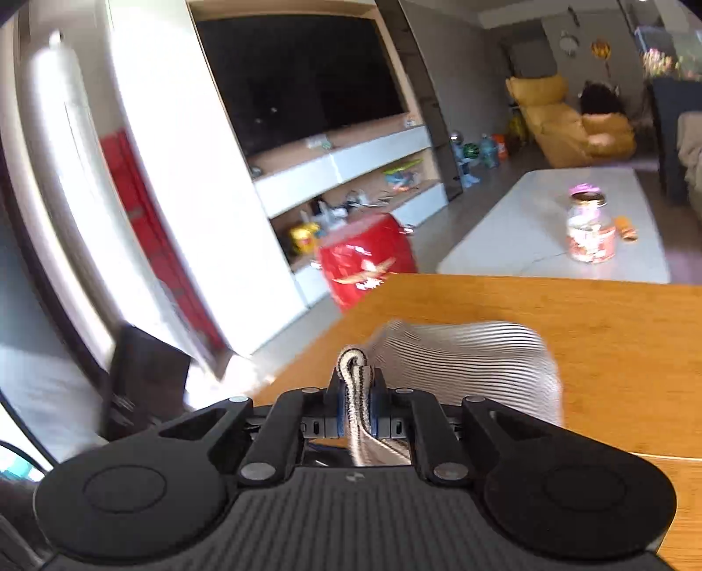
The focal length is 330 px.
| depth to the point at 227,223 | 1.48 m |
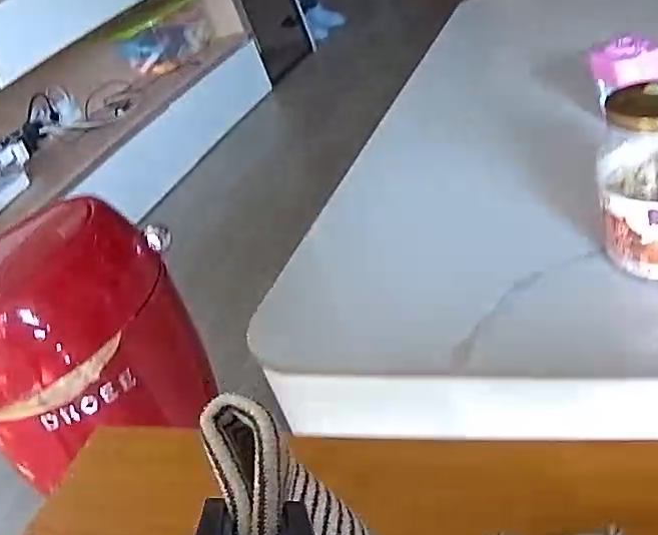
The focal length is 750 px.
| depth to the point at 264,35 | 2.73 m |
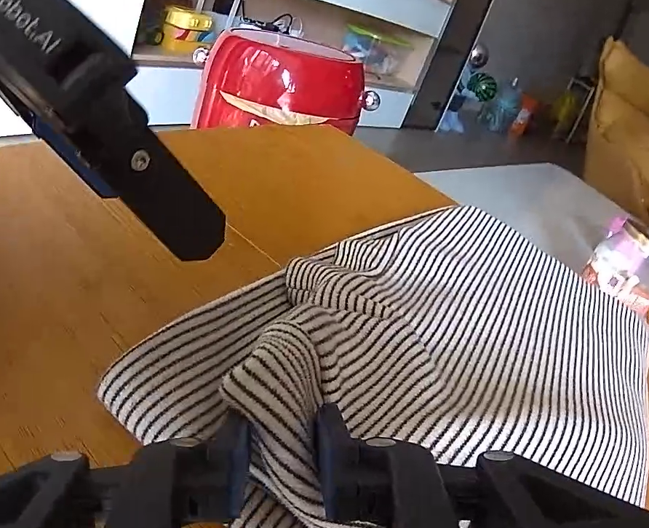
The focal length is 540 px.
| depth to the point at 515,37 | 3.62 m |
